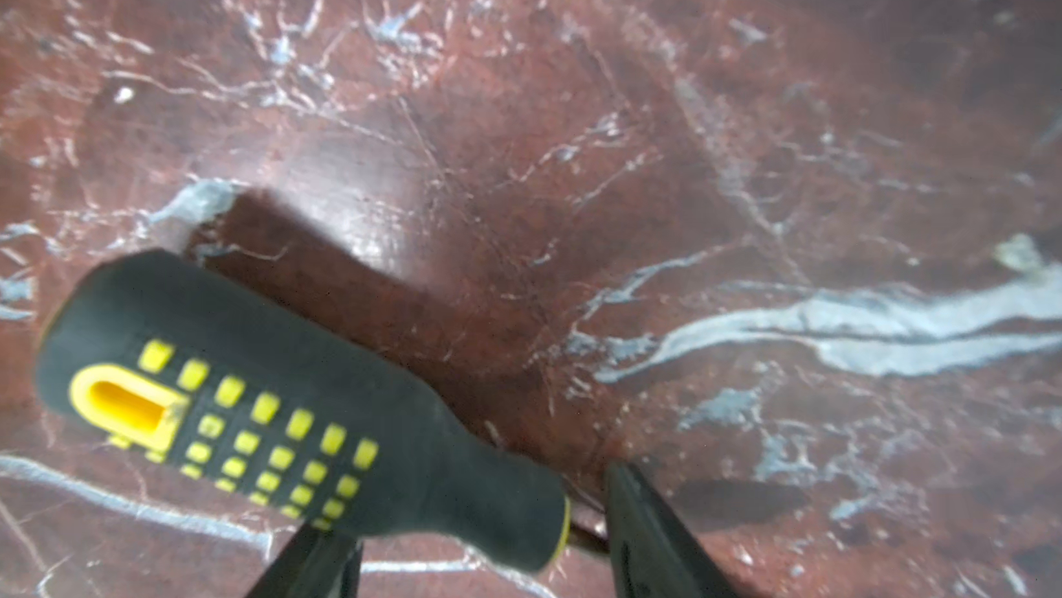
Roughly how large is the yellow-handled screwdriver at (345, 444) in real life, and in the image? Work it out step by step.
Physical size ≈ 9.3 cm
Edge pixels: (60, 307), (561, 549)
Size in the image = sqrt((561 - 60)^2 + (549 - 307)^2) = 556 px
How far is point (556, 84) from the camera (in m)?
0.074
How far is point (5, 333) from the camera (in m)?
0.096
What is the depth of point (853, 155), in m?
0.075
